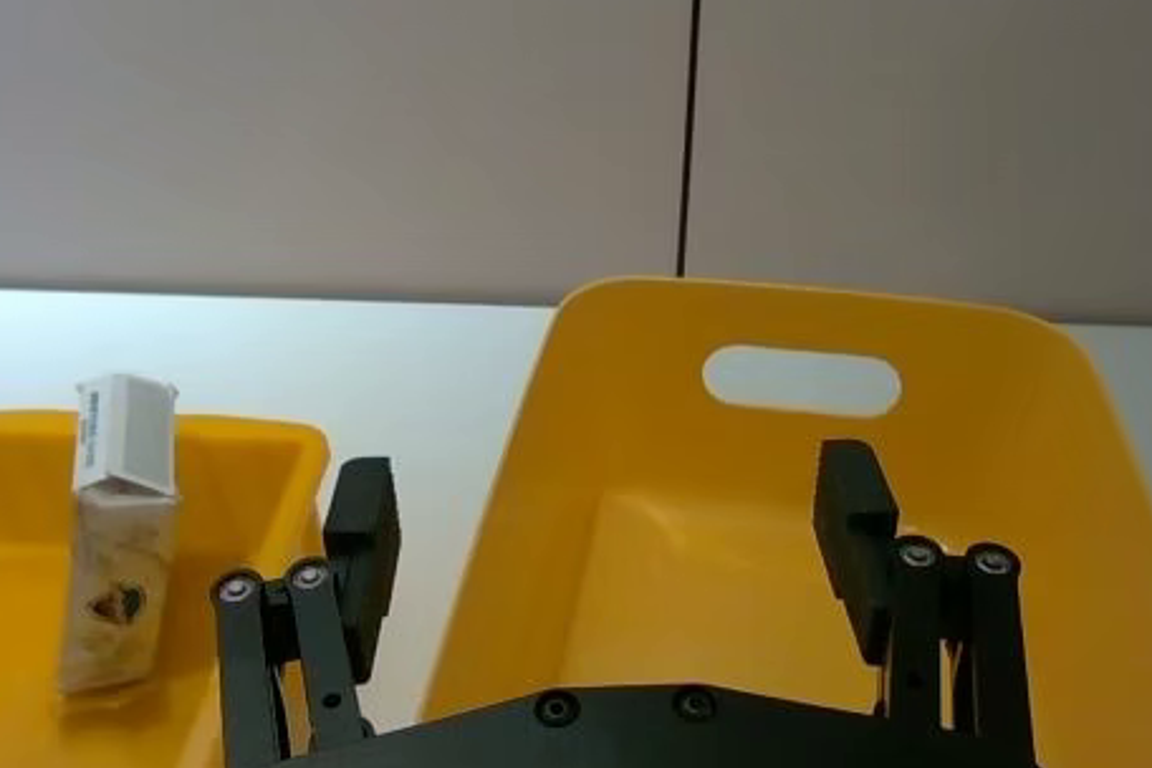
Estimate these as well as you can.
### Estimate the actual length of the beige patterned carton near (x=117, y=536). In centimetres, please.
~12.0 cm

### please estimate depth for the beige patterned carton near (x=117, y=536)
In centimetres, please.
~33.3 cm

